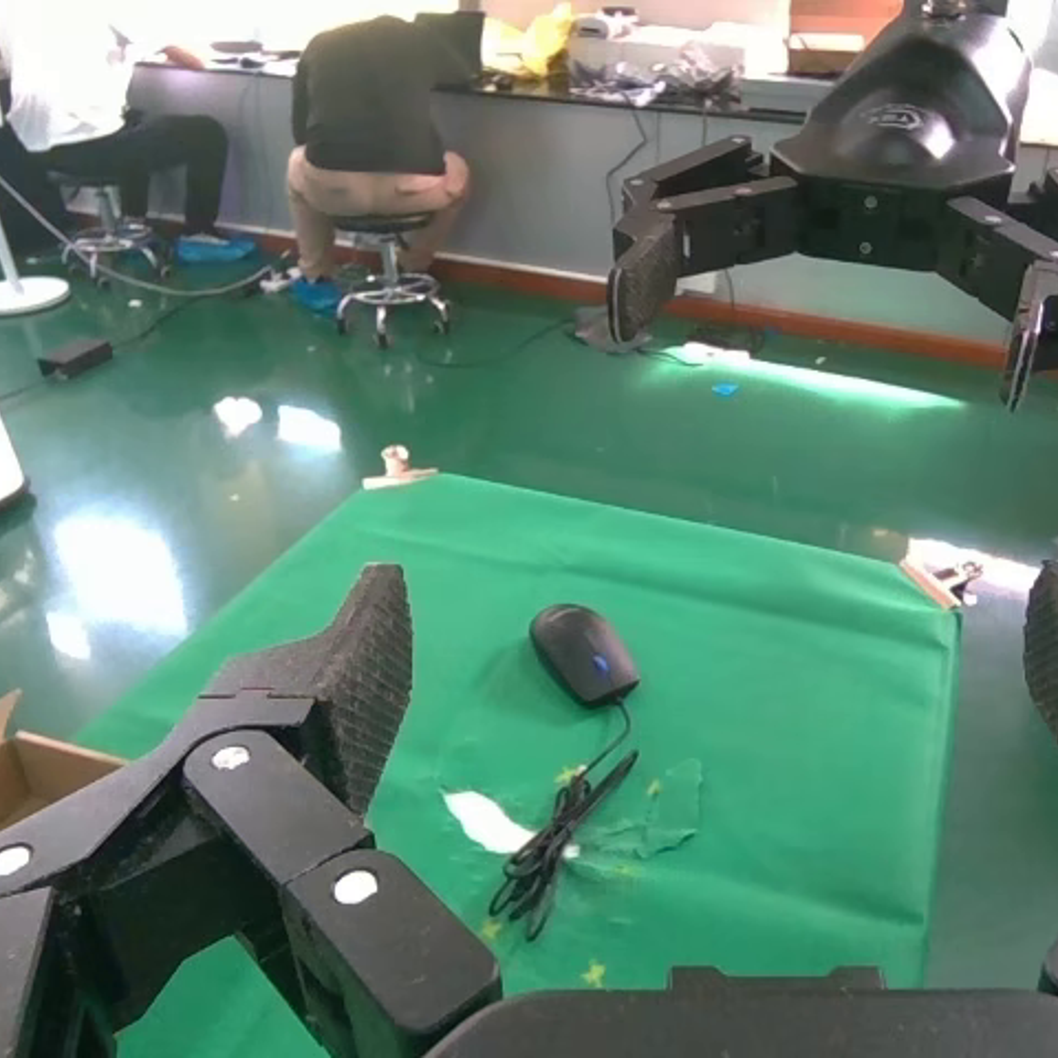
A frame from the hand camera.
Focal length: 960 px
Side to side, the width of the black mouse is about 59mm.
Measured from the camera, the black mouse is 735mm away.
